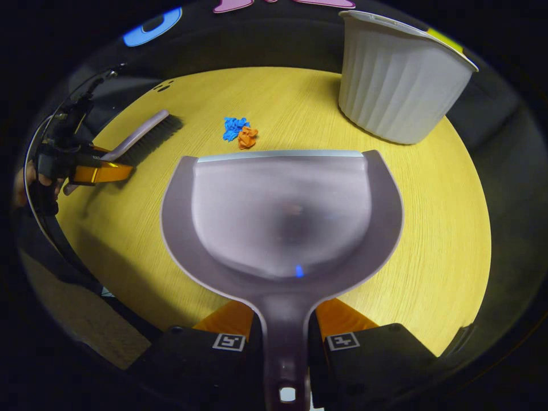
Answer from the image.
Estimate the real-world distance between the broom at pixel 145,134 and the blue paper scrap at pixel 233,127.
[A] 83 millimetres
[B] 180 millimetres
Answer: [B]
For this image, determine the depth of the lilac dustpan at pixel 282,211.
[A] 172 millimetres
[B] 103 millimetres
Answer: [A]
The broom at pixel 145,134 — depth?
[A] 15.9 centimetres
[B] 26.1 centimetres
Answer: [B]
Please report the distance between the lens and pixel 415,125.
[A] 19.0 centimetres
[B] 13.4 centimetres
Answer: [A]
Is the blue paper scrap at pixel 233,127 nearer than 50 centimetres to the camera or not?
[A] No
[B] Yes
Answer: [B]
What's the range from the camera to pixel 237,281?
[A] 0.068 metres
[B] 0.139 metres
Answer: [B]
